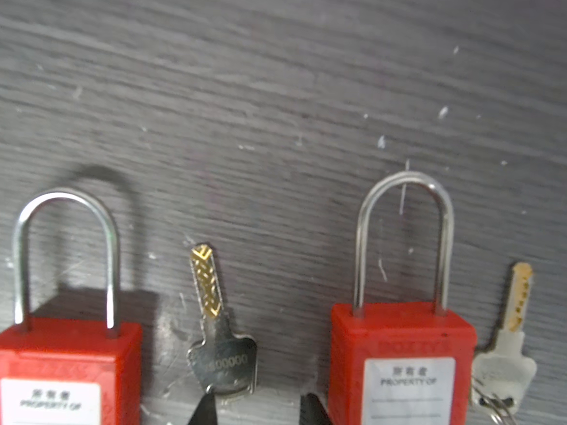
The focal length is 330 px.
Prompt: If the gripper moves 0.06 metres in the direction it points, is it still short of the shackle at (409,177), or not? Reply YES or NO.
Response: NO

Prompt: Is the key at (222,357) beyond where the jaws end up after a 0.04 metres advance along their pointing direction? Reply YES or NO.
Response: NO

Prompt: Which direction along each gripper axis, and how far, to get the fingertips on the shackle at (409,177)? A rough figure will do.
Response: 0.04 metres to the right, 0.06 metres up, 0.03 metres forward

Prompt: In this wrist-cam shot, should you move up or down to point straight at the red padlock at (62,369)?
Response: up

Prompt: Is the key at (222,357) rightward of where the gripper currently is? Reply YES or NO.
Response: NO

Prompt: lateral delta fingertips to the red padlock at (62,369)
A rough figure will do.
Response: 0.06 metres to the left

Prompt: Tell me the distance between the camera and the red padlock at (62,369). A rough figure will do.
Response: approx. 0.09 metres

